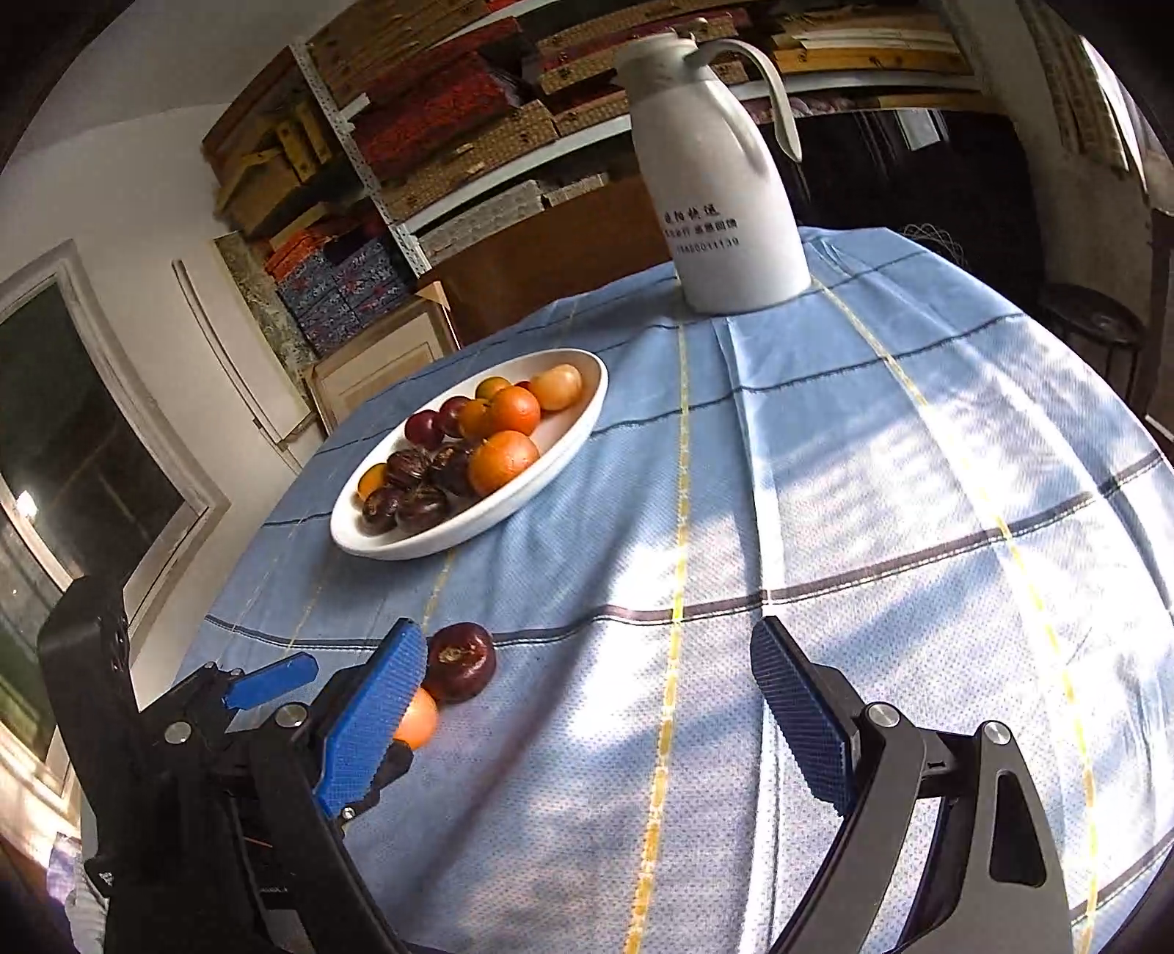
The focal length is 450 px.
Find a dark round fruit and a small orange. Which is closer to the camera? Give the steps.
Dark round fruit: at (462, 657), depth ≈ 19.7 cm
Small orange: at (507, 452), depth ≈ 26.6 cm
Compare the depths: 19.7 < 26.6
Closer: dark round fruit
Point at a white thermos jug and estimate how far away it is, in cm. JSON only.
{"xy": [711, 177], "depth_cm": 31.4}
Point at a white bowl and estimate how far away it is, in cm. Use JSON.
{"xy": [495, 508], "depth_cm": 25.2}
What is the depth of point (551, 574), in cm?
24.2
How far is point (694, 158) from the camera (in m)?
0.308
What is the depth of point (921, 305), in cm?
26.9
